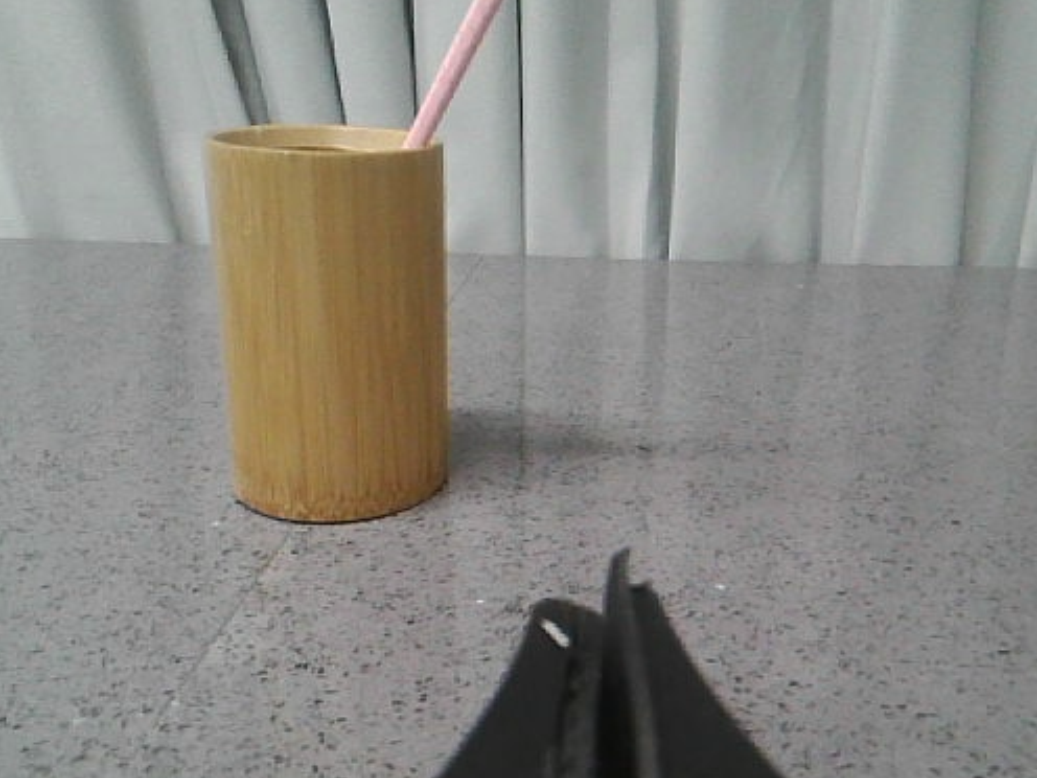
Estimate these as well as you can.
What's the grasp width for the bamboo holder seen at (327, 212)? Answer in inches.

3.0 in.

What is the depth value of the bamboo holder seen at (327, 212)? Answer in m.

0.328 m.

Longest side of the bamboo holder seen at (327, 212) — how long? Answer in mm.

150 mm.

